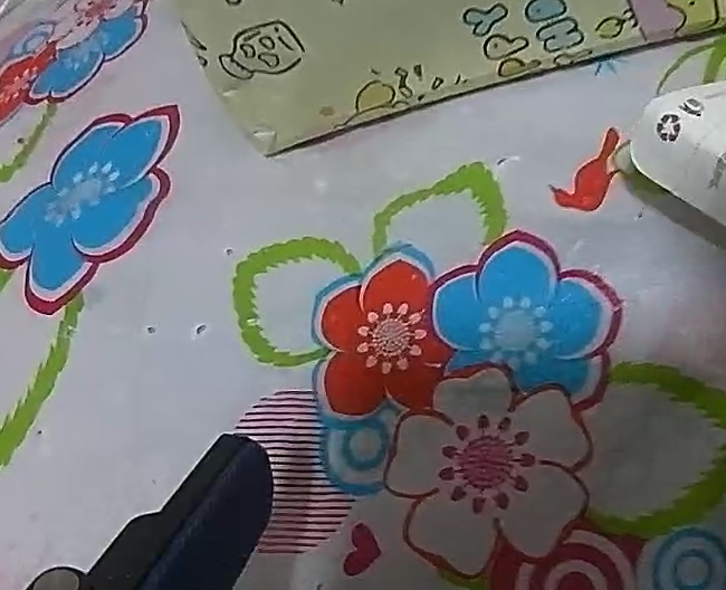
Could you estimate how far the spot at (559, 361) is from the camera? Roughly is fine.
Answer:
Around 139 mm.
From where this photo was taken, how far away is the spot at (513, 287)? Roughly is fine.
Answer:
It's 153 mm away.
Where along the depth axis is the spot at (376, 270), counting from the camera? Roughly is fine.
Answer:
Roughly 169 mm from the viewpoint.
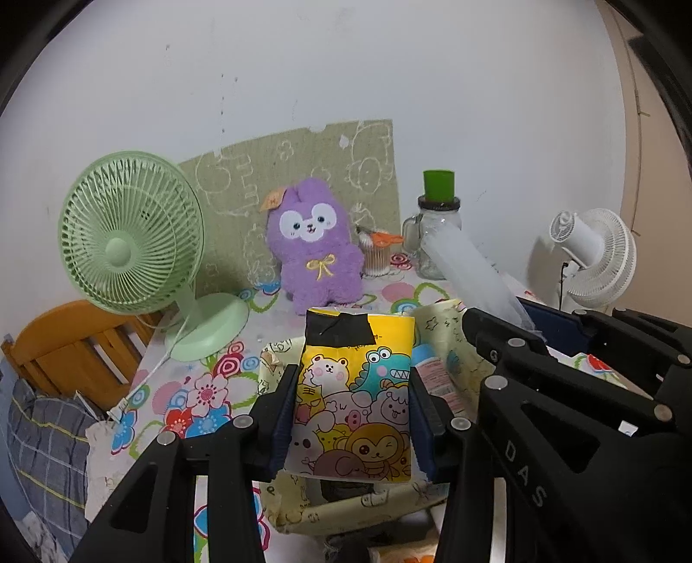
Could you estimate how far the spot at (365, 204) is from the camera? Roughly is fine.
Answer:
Around 494 mm.
From where this photo was taken, how far away is the spot at (337, 467)? Roughly is fine.
Answer:
It's 85 mm away.
Where along the depth axis is the spot at (181, 215), counting from the camera? Roughly is fine.
Answer:
Roughly 250 mm from the viewpoint.
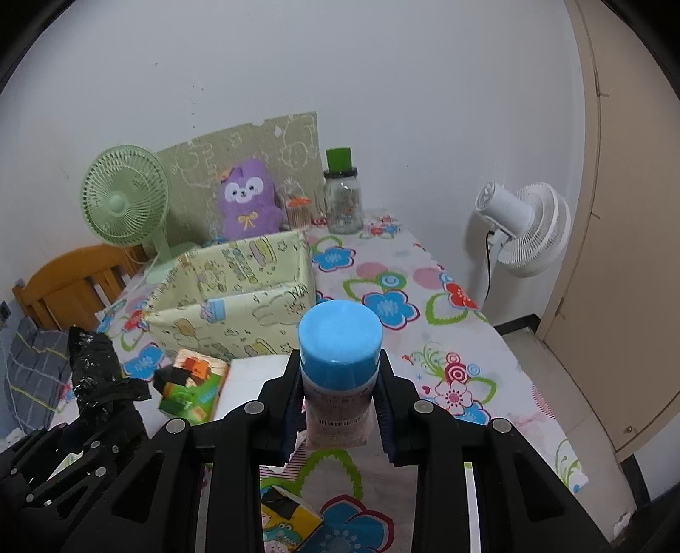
Could you estimate how far the spot at (324, 463) is from the camera? Roughly is fine.
Answer:
Around 195 mm.
From where this photo was taken, how far away is the spot at (449, 342)? Roughly is fine.
Answer:
It's 294 mm away.
Where along the depth axis is the spot at (239, 369), counting from the camera? Roughly is fine.
Answer:
Roughly 241 mm from the viewpoint.
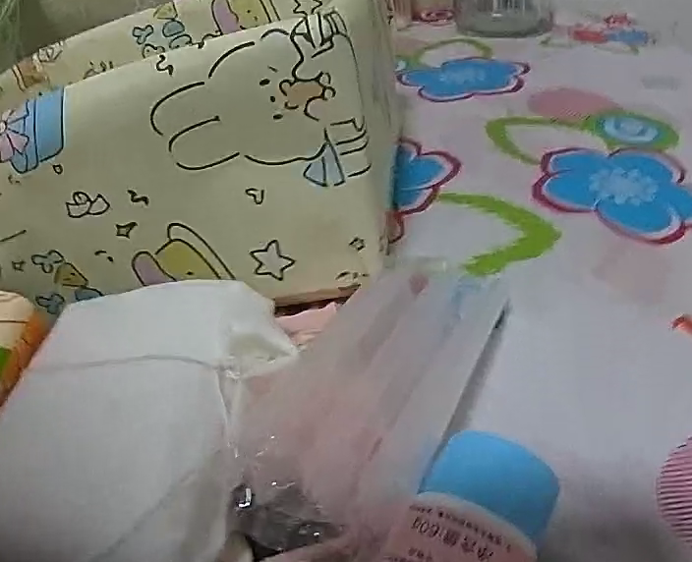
Could you estimate how far the spot at (562, 296) is from the camera? Roughly is fine.
Answer:
Around 191 mm.
From where this photo was taken, how far away is the spot at (537, 108)? Roughly is fine.
Answer:
It's 320 mm away.
Where along the depth axis is the spot at (120, 240), counting from the camera? Roughly is fine.
Answer:
Roughly 191 mm from the viewpoint.
